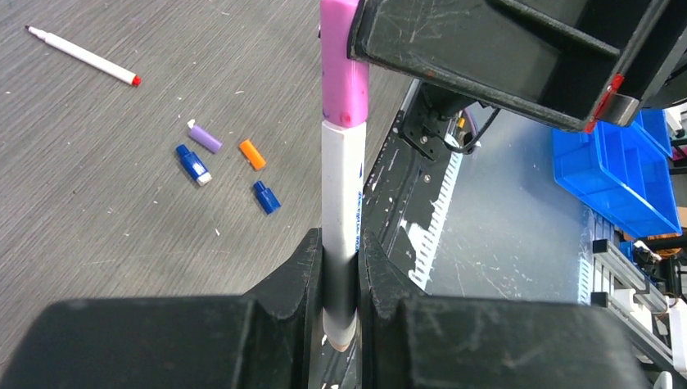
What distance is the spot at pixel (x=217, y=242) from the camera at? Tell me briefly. Roughly 32.0 centimeters.
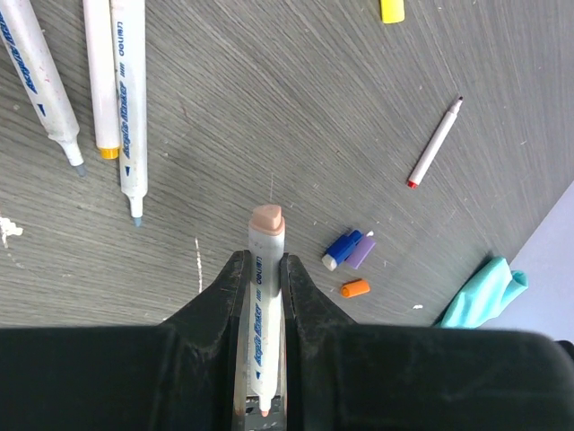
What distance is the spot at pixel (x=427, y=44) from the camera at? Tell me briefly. Roughly 27.9 centimeters.
